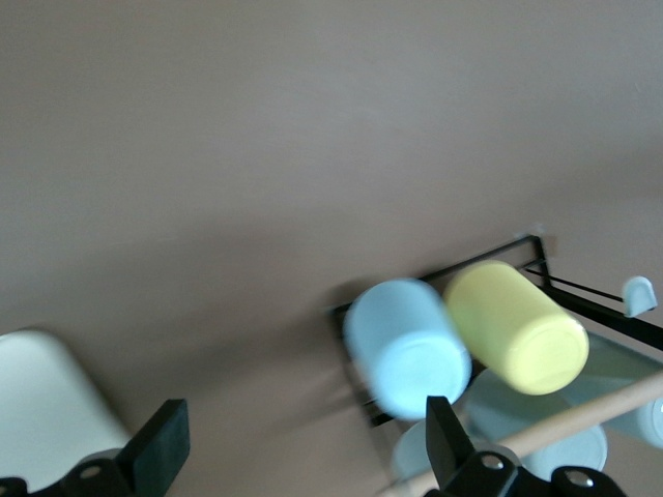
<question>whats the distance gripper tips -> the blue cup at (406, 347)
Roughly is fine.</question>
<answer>Roughly 11 cm.</answer>
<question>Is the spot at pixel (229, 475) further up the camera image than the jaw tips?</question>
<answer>No.</answer>
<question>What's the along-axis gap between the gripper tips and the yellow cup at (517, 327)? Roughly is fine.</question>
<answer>Close to 9 cm.</answer>
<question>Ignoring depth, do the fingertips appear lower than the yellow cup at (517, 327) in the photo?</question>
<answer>Yes.</answer>
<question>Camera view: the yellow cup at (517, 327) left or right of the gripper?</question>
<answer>For the yellow cup at (517, 327), it's right.</answer>
